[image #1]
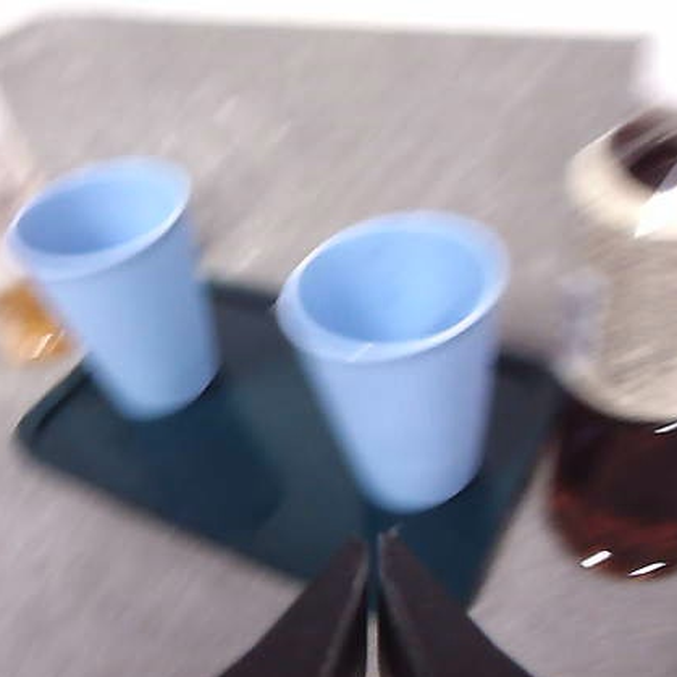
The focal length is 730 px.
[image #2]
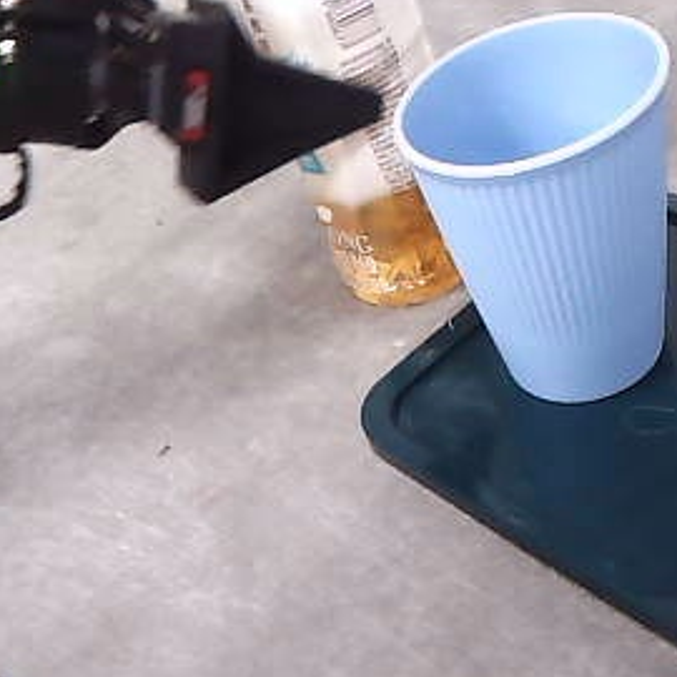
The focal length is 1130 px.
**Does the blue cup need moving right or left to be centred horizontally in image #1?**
right

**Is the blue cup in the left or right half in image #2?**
right

